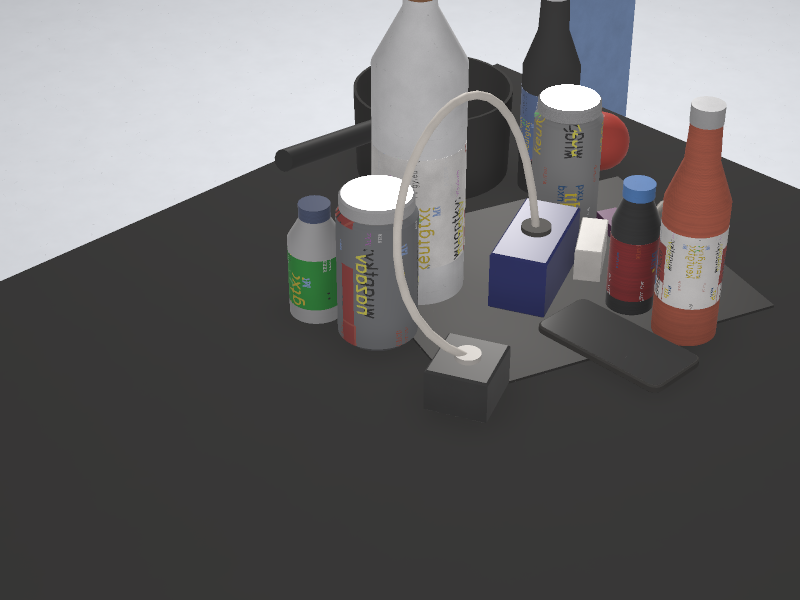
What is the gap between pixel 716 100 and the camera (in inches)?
55.47

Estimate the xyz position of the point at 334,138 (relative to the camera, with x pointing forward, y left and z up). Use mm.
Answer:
(1615, 64, 159)

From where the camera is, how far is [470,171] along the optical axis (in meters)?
1.720

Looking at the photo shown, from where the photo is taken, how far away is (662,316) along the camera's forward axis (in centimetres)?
150.1

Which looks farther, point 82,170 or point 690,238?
point 82,170

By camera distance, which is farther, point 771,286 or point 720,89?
point 720,89

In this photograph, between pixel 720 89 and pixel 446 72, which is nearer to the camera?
pixel 446 72

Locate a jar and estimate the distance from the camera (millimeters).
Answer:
(568, 147), 1594 millimeters

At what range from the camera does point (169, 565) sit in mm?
1262

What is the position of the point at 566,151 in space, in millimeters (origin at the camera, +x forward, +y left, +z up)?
(1596, -162, 144)

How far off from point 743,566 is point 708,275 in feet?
1.001

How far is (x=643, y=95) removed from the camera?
3813 millimetres

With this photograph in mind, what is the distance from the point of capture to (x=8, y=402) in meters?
1.436

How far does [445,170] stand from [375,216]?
0.106 m

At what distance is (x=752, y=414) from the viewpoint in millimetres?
1423

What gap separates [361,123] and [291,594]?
58.5 cm

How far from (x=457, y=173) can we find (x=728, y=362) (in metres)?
0.300

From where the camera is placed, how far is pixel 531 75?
1.670m
